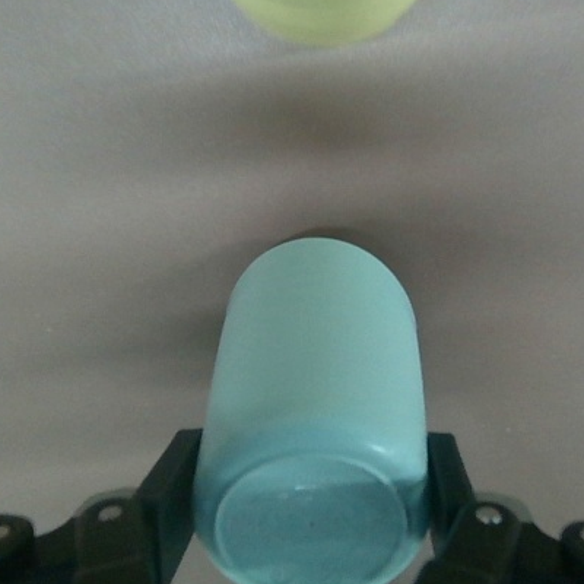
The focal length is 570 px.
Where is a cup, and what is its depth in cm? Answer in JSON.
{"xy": [313, 470], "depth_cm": 12.8}
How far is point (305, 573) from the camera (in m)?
0.138
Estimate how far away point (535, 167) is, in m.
0.205
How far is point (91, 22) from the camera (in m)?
0.184
